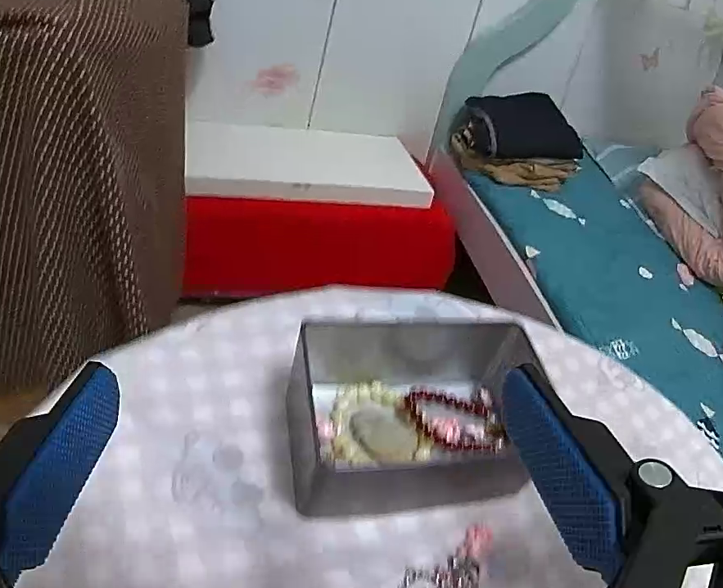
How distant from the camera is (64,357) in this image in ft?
2.081

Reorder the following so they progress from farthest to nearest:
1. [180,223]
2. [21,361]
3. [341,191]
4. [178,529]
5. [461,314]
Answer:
[341,191], [180,223], [21,361], [461,314], [178,529]

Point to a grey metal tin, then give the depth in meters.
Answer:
[404,422], 0.316 meters

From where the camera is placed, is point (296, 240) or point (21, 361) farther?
point (296, 240)

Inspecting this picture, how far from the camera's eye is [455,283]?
1.491m

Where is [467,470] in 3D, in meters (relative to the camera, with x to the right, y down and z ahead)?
(0.056, 0.092, 0.246)

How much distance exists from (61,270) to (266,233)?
2.010 feet

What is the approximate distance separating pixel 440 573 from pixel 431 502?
0.044m

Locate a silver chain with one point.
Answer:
(440,582)

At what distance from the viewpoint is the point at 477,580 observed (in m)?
0.250

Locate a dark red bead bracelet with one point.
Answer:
[453, 418]

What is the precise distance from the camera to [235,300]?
127.1 centimetres

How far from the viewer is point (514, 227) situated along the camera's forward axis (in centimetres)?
112.3

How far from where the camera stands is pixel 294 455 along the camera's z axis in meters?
0.279

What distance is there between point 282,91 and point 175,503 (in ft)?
3.998

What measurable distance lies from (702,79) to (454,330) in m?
1.915

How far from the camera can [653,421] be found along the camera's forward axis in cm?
36.5

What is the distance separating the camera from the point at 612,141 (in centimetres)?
158.4

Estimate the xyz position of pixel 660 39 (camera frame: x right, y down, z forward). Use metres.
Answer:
(1.061, -0.819, 1.345)

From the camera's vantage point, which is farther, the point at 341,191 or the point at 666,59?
the point at 666,59
